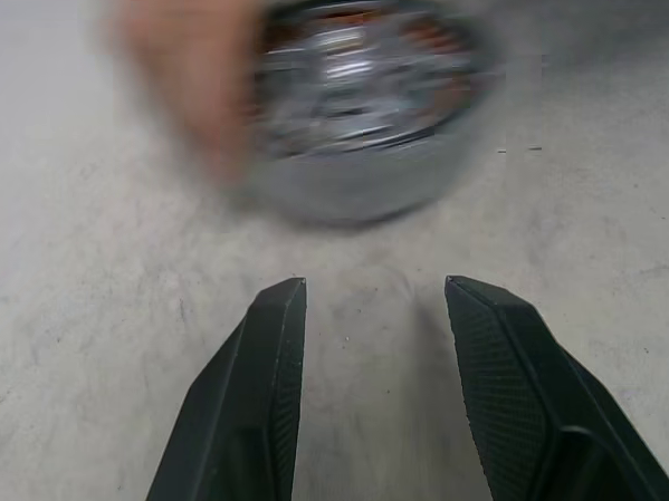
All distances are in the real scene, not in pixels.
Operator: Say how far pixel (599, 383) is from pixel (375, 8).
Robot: 11.8 centimeters
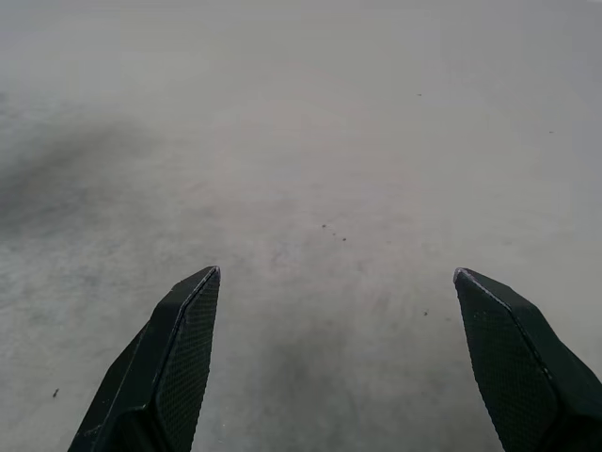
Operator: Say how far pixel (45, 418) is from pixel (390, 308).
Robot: 14.8 centimeters
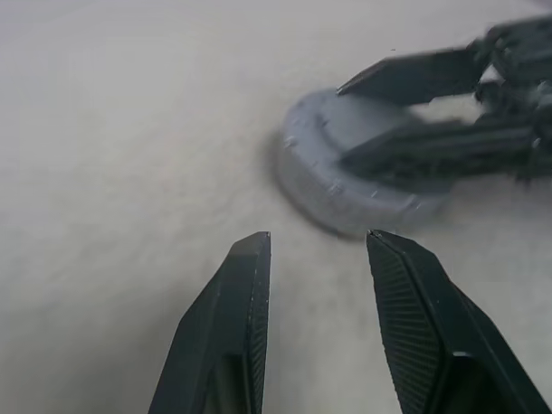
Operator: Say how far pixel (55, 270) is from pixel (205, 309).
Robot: 9.4 centimeters
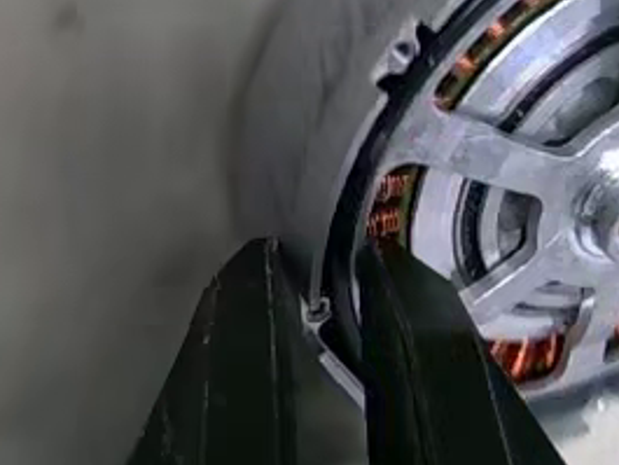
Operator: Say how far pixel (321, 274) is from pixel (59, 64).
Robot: 4.2 centimeters
